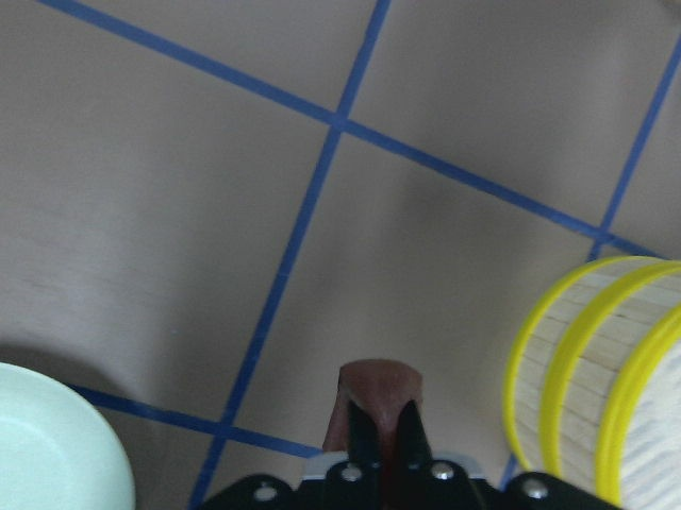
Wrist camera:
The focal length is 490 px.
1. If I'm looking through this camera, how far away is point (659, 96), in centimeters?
42.0 cm
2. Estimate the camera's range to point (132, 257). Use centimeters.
33.7 cm
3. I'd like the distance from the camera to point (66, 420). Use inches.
13.0 in
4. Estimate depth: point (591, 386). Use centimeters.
32.1 cm
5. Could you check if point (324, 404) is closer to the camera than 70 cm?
Yes
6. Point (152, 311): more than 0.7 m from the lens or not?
No
